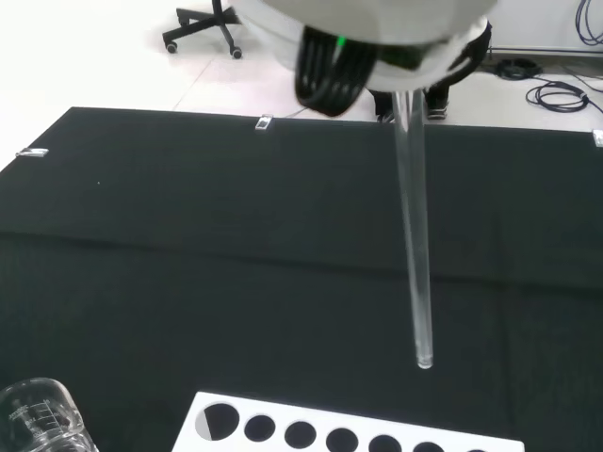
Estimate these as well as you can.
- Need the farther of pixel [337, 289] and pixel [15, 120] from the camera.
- Pixel [15, 120].
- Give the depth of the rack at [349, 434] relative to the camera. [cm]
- 40.3 cm.
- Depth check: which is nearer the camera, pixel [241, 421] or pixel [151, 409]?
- Pixel [241, 421].
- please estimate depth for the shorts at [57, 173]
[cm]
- I can't see the shorts here.
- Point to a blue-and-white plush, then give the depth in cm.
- I don't see a blue-and-white plush.
